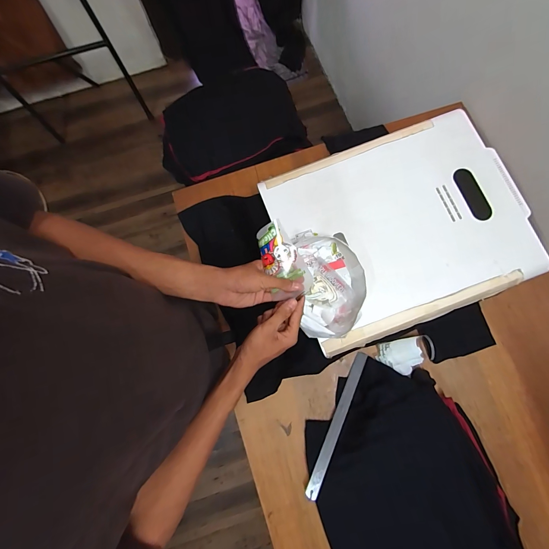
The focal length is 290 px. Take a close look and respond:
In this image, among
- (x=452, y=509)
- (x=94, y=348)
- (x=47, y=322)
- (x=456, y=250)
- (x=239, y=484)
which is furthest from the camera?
(x=239, y=484)

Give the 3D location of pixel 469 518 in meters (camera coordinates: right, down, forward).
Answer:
(0.425, 0.528, 0.648)

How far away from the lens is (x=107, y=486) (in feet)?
0.830

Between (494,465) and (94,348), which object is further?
(494,465)

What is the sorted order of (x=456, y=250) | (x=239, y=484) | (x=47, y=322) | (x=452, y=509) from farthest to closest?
(x=239, y=484) → (x=452, y=509) → (x=456, y=250) → (x=47, y=322)

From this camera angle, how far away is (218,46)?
1756mm

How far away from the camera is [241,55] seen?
5.889 ft

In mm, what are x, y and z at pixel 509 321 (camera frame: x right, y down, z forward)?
(586, 114, 720)

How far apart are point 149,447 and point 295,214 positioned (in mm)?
476

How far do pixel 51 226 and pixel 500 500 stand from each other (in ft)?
3.230

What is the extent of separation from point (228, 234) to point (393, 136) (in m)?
0.462

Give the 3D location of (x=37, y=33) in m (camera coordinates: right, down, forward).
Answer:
(-1.088, -1.115, 1.310)

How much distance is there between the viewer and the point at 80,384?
24.2 cm

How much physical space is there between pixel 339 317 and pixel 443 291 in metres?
0.216

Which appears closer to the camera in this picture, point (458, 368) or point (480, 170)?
point (480, 170)

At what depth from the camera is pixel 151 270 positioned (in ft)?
1.387

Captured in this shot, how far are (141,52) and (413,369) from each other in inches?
75.83

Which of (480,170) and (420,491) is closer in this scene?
(480,170)

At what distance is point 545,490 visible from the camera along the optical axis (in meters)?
0.669

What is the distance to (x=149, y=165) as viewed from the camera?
5.569ft

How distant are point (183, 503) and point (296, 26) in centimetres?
232.1

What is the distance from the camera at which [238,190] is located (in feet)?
2.688

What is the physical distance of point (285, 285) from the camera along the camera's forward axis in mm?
482
